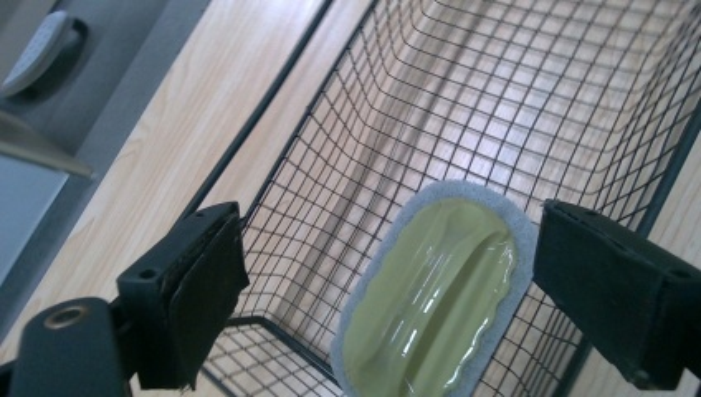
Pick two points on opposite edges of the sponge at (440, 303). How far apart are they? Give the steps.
Physical size ≈ 7.5 cm
Endpoints: (369, 266), (501, 335)
Size in the image = √((501 - 369)² + (335 - 266)²) = 149 px
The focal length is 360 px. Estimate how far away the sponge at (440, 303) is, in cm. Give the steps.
Distance = focal length × physical size / size in the image = 360 × 7.5 / 149 = 18.1 cm
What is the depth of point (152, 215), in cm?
30.2
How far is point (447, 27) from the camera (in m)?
0.253
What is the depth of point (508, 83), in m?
0.229
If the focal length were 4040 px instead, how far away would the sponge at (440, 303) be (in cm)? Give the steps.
Distance = focal length × physical size / size in the image = 4040 × 7.5 / 149 = 203.4 cm
